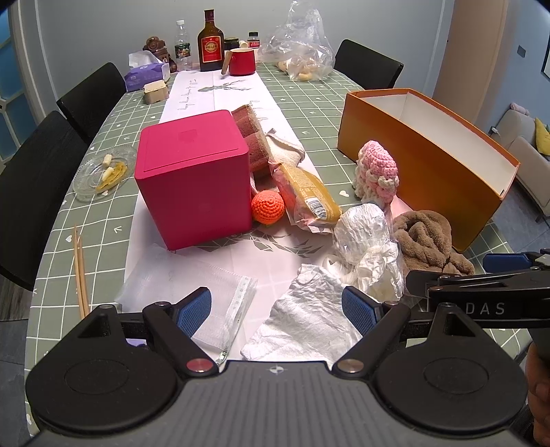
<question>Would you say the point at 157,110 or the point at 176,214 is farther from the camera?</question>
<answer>That would be the point at 157,110.</answer>
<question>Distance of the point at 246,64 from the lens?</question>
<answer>I'd estimate 728 millimeters.</answer>
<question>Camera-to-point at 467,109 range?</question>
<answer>About 1815 millimeters.</answer>
